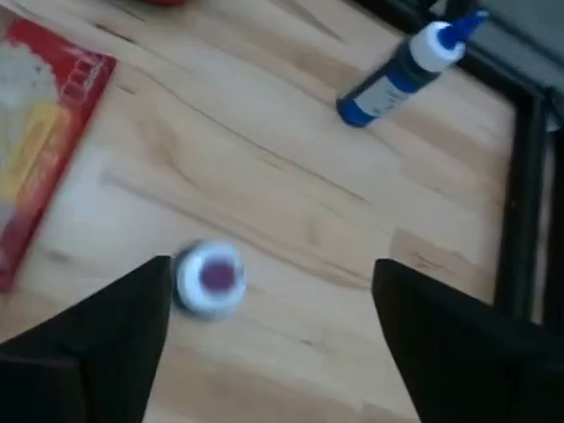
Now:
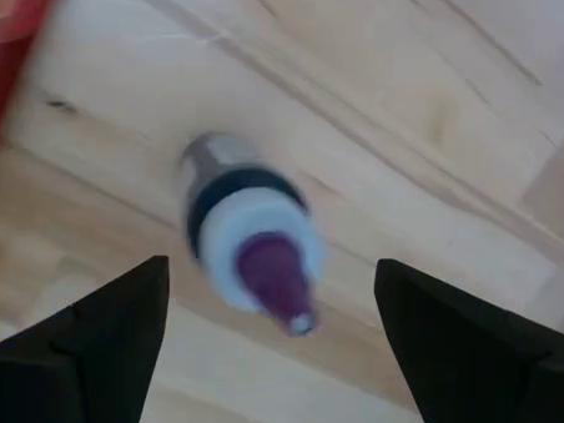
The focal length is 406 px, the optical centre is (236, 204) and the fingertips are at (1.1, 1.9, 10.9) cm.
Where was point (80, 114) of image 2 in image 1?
[71, 260]
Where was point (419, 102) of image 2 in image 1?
[296, 221]
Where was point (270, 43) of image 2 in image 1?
[196, 200]
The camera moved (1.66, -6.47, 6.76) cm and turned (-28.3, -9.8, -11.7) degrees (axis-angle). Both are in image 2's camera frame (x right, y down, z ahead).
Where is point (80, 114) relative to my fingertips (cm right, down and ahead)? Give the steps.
Same point in image 1: (71, 260)
Lens distortion: small
Corrected for the turn = (71, 260) rotated by (28.3, 9.8, 11.7) degrees = (152, 27)
Disparity in y = 27 - 114 = -87 px
Pixels from centre = 27 - 204 = -177 px
Depth = (focal length * move down - pixels from centre * move ahead) / disparity = (406 * (-6.47) - (-177) * 6.76) / (-87) = (-2626.82 - (-1196.52)) / (-87) = -1430.3 / (-87) = 16.4 cm
Right of the camera = (x - centre x) * depth / focal length = (80 - 236) * 16.4 / 406 = -6.3 cm
Down from the camera = (y - centre y) * depth / focal length = (114 - 204) * 16.4 / 406 = -3.6 cm
Offset = (right, down, depth) - fingertips = (-6.3, -3.6, 16.4) - (1.1, 1.9, 10.9) = (-7.4, -5.5, 5.5) cm
Between the fingers? no
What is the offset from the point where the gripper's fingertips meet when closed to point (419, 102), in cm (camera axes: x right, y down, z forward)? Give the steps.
Same point in image 1: (296, 221)
Lens distortion: small
Corrected for the turn = (296, 221) rotated by (28.3, 9.8, 11.7) degrees = (398, 26)
Disparity in y = 26 - 102 = -76 px
Pixels from centre = 26 - 204 = -178 px
Depth = (focal length * move down - pixels from centre * move ahead) / disparity = (406 * (-6.47) - (-178) * 6.76) / (-76) = (-2626.82 - (-1203.28)) / (-76) = -1423.54 / (-76) = 18.7 cm
Right of the camera = (x - centre x) * depth / focal length = (419 - 236) * 18.7 / 406 = 8.4 cm
Down from the camera = (y - centre y) * depth / focal length = (102 - 204) * 18.7 / 406 = -4.7 cm
Offset = (right, down, depth) - fingertips = (8.4, -4.7, 18.7) - (1.1, 1.9, 10.9) = (7.3, -6.6, 7.8) cm
Between the fingers? no
